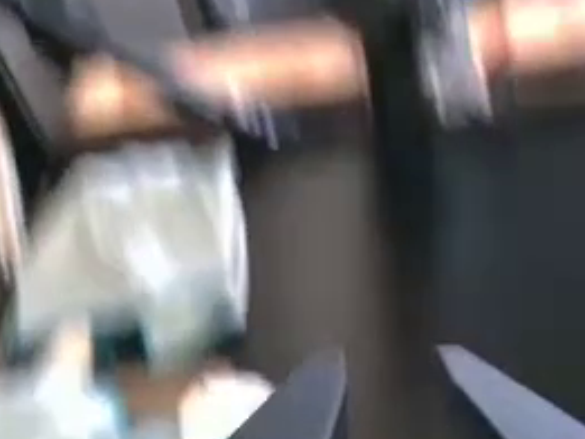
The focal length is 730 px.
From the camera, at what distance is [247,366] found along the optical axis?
0.56 meters

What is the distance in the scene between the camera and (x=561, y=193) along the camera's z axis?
61.3cm

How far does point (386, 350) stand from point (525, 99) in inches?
12.06

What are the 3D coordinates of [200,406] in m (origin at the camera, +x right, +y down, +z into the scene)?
(-0.054, 0.111, 0.432)

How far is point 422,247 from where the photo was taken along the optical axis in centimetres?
60.2

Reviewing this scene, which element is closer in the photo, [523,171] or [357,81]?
[523,171]

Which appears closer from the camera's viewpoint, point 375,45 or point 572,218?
point 572,218

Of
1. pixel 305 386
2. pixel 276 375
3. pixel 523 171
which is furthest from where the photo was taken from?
pixel 523 171

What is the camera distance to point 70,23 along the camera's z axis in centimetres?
63.4

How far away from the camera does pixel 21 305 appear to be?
62.7 centimetres

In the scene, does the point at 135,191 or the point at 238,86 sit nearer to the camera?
the point at 135,191

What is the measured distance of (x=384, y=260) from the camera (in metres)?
0.60

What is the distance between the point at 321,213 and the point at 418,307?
0.448 feet

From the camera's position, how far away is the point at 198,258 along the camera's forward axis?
605 millimetres

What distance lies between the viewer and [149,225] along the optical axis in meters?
0.66

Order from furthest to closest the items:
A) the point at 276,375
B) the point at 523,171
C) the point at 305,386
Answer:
the point at 523,171, the point at 276,375, the point at 305,386

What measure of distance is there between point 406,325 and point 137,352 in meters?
0.21

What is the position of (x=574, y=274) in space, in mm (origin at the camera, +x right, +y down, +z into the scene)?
(219, 43, 553)

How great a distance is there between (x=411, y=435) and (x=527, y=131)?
326mm

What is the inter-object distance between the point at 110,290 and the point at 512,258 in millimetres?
329

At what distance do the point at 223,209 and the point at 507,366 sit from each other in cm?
27.3

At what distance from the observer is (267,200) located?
2.218 ft

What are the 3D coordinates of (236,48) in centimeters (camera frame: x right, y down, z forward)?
(-6.2, -19.5, 85.3)
